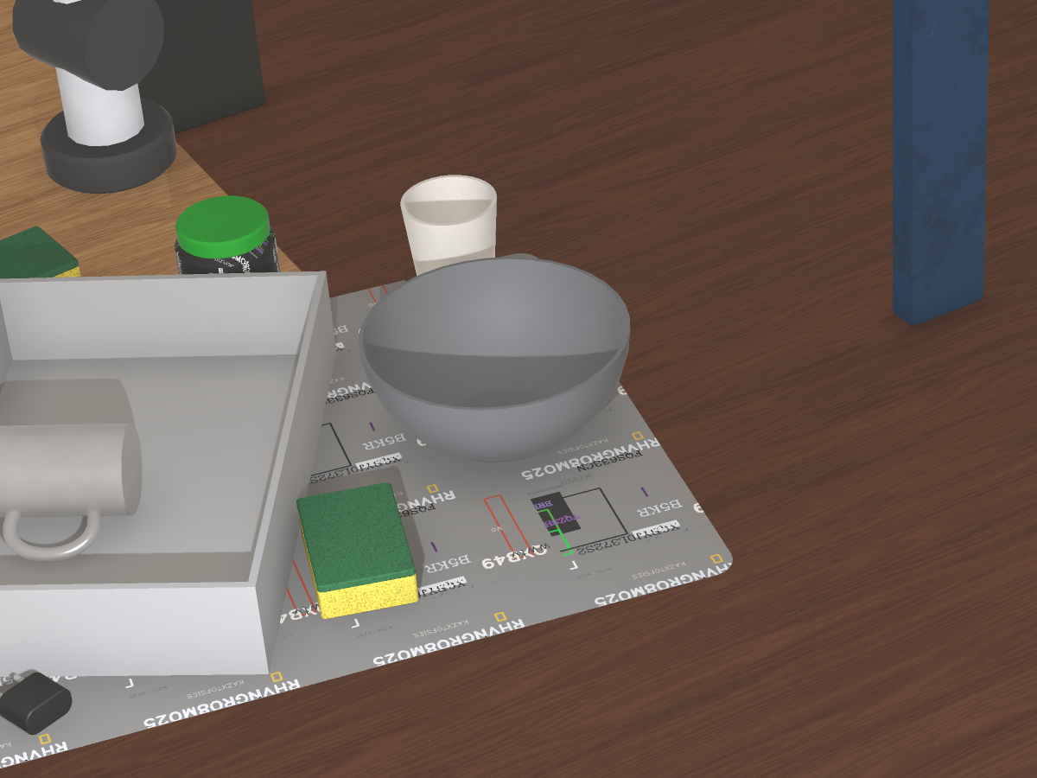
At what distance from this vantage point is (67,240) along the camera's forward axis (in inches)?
96.96

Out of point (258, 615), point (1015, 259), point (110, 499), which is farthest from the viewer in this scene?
point (1015, 259)

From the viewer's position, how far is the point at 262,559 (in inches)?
77.63

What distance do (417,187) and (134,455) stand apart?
322 millimetres

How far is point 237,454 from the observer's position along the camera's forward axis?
2.19m

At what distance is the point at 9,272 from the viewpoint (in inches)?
92.74

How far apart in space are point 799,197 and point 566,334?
1.84 m

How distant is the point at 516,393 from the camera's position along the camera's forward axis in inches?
87.69

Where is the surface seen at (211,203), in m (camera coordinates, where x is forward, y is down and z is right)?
(2.304, -0.144, -0.238)

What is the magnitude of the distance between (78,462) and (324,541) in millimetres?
188

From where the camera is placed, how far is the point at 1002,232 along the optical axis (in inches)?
154.06

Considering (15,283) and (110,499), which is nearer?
(110,499)

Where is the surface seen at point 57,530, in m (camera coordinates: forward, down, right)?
(2.131, 0.101, -0.331)

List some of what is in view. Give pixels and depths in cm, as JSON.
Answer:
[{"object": "charger", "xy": [34, 703], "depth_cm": 194.9}, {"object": "bowl", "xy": [496, 355], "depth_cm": 224.6}]

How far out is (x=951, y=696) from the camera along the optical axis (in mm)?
3174

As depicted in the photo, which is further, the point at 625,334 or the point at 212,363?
the point at 212,363

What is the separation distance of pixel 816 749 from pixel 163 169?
3.349 ft

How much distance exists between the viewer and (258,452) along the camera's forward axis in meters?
2.19
